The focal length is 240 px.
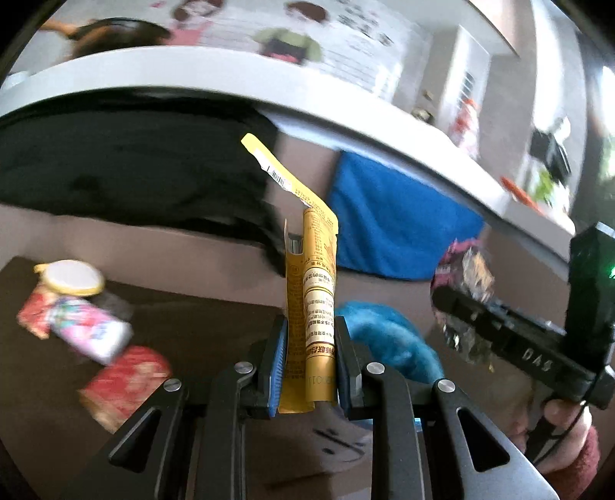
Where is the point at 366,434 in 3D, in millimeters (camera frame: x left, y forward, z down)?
(-79, 236, 243)

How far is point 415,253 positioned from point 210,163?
34.4cm

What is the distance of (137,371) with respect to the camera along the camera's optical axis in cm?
15.2

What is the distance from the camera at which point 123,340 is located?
19.0 centimetres

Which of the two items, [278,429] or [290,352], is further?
[278,429]

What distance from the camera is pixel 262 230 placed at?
0.306 metres

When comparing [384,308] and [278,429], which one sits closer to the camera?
[278,429]

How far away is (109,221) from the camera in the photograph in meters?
0.249

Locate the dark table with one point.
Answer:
(46, 346)

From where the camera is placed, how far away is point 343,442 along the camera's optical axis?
0.800 feet

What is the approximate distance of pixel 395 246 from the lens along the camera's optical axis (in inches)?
14.26

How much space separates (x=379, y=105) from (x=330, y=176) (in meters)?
0.115

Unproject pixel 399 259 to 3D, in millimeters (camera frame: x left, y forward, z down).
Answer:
(-155, 377, 15)

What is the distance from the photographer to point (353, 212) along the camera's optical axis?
316mm

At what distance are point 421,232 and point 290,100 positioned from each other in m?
0.283

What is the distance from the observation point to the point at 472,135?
54.1 cm

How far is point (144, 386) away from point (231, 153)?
0.258m

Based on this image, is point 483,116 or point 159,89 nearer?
point 159,89
